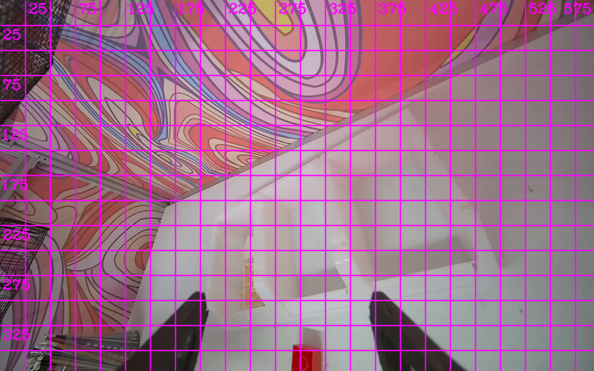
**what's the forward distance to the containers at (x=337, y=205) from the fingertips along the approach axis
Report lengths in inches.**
Approximately 6.0 inches.

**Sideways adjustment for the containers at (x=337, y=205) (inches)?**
Right: 2.6 inches.

